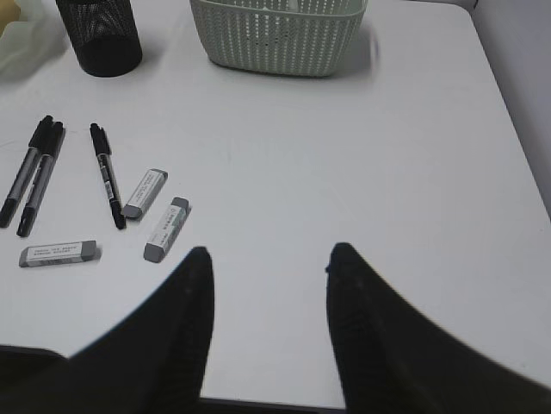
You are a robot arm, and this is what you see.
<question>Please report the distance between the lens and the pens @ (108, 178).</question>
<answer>15.7 in.</answer>
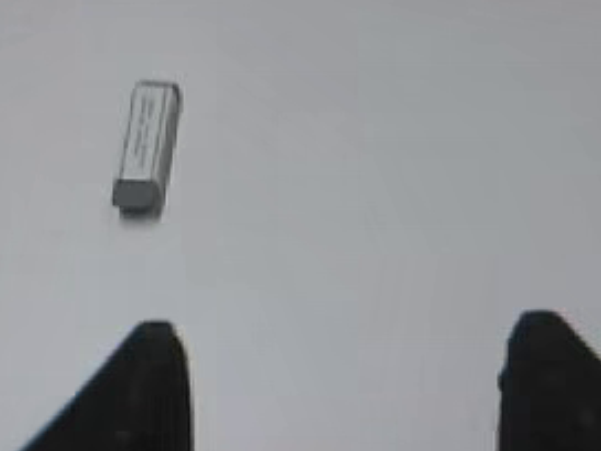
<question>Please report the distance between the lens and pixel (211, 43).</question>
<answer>17.1 in.</answer>
